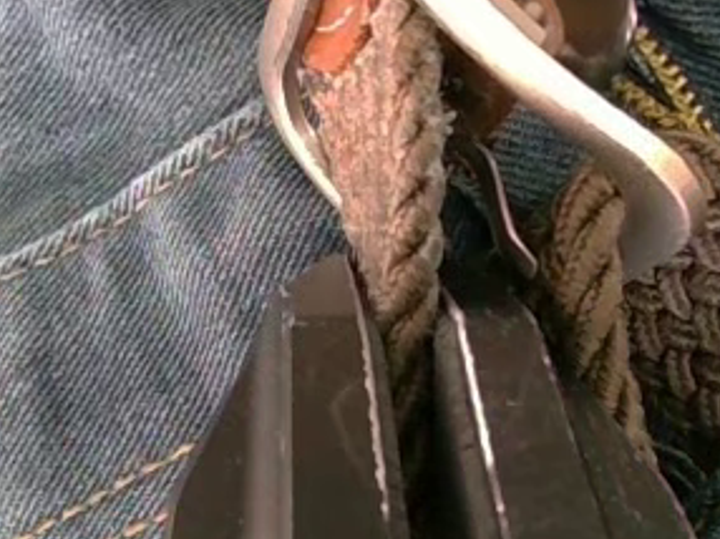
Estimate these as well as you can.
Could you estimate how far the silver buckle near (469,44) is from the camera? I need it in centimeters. Around 8 centimeters.
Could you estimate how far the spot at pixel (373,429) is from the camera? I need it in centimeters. Around 7 centimeters.
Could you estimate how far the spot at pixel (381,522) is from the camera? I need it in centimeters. Around 6 centimeters.
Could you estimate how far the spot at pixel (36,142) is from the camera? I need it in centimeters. Around 13 centimeters.
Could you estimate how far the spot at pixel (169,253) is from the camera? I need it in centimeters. Around 12 centimeters.
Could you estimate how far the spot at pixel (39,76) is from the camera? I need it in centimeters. Around 13 centimeters.
